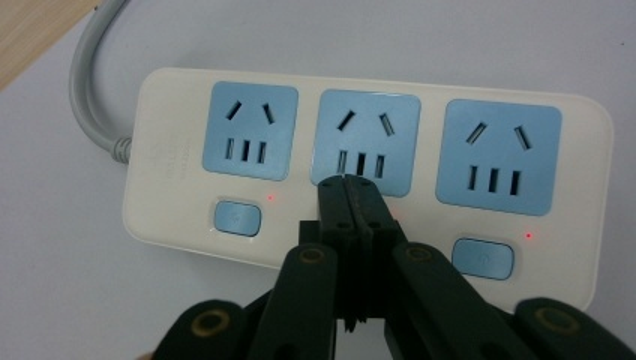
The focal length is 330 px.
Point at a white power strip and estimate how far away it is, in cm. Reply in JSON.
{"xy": [368, 173], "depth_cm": 10.9}
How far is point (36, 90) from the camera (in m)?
0.177
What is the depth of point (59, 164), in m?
0.170
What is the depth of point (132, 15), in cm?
16.8
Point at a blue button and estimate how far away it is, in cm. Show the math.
Pixel: (236, 218)
Opposite edges: (214, 214), (260, 222)
Apparent span = √((260 − 214)² + (222 − 214)²) = 47 px
Physical span ≈ 1.8 cm
Distance = focal length × physical span / apparent span = 330 × 1.8 / 47 = 12.6 cm
